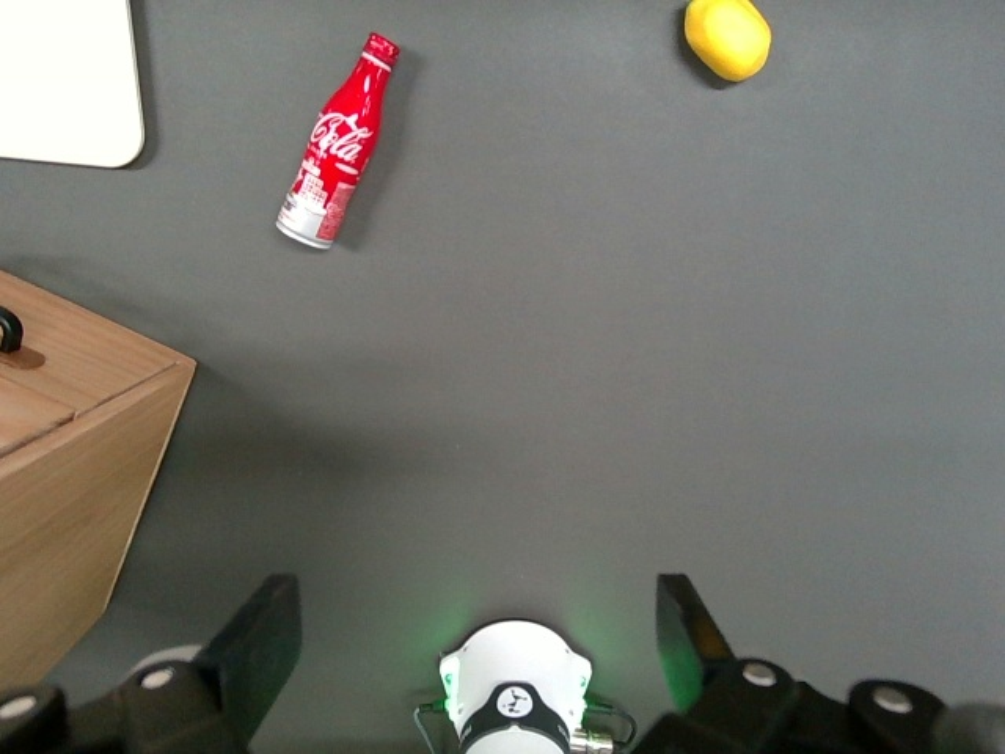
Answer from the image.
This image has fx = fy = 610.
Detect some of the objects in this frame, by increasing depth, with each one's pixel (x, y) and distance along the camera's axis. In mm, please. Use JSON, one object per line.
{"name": "yellow lemon", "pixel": [732, 38], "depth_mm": 490}
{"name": "wooden box", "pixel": [90, 406], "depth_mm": 493}
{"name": "red coca-cola bottle", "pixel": [344, 135], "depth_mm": 511}

